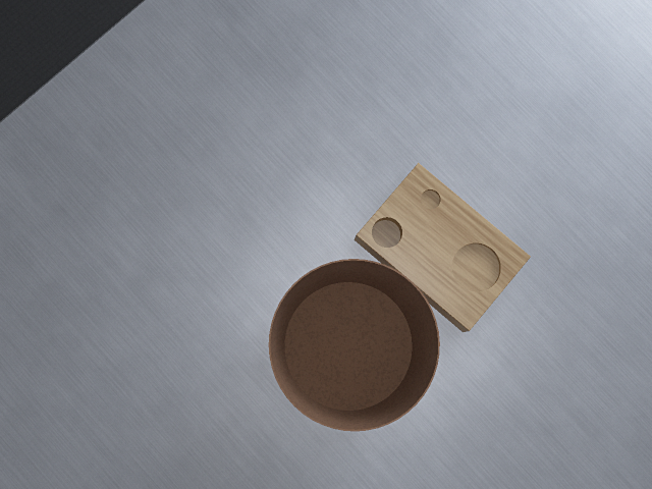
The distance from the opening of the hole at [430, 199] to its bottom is 0.004 m.
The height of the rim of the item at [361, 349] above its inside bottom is 0.091 m.
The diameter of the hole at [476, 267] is 0.039 m.
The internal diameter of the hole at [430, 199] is 0.016 m.
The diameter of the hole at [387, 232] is 0.024 m.
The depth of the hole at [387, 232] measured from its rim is 0.015 m.
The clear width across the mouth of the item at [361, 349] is 0.117 m.
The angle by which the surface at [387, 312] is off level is 0°.
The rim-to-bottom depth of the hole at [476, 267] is 0.005 m.
